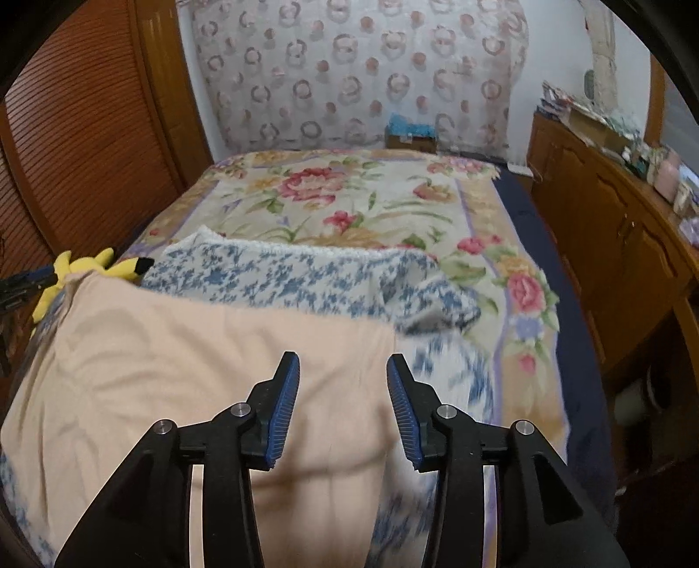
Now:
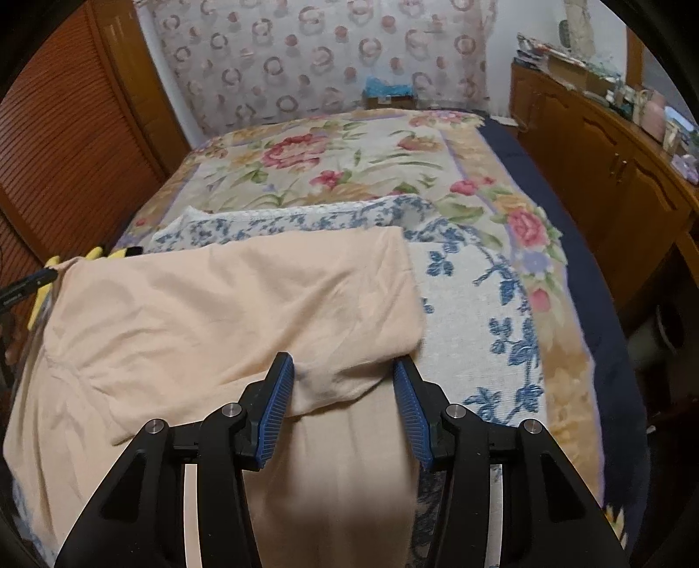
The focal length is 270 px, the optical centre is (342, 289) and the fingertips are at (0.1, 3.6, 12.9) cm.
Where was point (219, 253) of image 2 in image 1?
[234, 319]
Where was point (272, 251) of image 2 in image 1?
[282, 333]
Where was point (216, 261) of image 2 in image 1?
[228, 329]
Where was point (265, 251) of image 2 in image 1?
[273, 332]
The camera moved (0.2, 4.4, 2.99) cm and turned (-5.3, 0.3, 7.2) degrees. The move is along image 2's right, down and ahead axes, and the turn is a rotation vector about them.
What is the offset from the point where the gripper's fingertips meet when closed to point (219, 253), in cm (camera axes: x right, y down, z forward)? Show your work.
Same point in image 1: (234, 319)
Lens distortion: too large to triangulate
Depth by eye ~ 18.3 cm
Right of the camera ~ -9.0 cm
Down from the camera ~ -2.7 cm
Offset = (right, down, depth) - fingertips = (-9.0, -2.7, 18.3) - (0.1, 3.6, 12.9) = (-9.1, -6.3, 5.4) cm
Between the fingers? no
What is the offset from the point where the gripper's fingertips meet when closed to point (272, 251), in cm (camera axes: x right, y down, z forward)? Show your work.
Same point in image 1: (282, 333)
Lens distortion: small
With the camera's turn undone = (282, 333) rotated by (5.3, -0.3, -7.2) degrees = (286, 315)
Parallax in y = 315 - 251 = 64 px
Pixels from centre = 315 - 289 = 26 px
Depth = (focal length * move down - pixels from centre * move ahead) / parallax = (270 * 4.4 - 26 * 2.99) / 64 = (1188 - 77.74) / 64 = 1110.26 / 64 = 17.3 cm
Right of the camera = (x - centre x) * depth / focal length = (272 - 342) * 17.3 / 270 = -4.5 cm
Down from the camera = (y - centre y) * depth / focal length = (251 - 289) * 17.3 / 270 = -2.4 cm
Offset = (right, down, depth) - fingertips = (-4.5, -2.4, 17.3) - (0.1, 3.6, 12.9) = (-4.6, -6.0, 4.4) cm
Between the fingers? no
